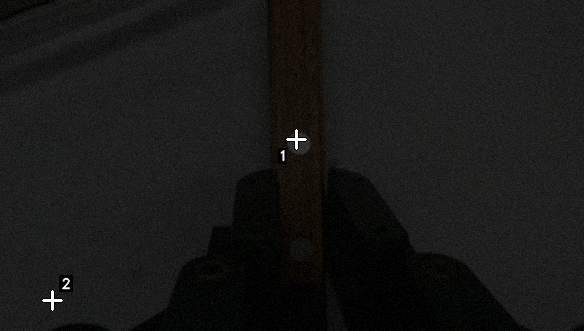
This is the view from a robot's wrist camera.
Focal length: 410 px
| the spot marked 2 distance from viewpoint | 10.2 centimeters |
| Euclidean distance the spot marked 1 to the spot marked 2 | 7.6 centimeters |
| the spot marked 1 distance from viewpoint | 9.4 centimeters |
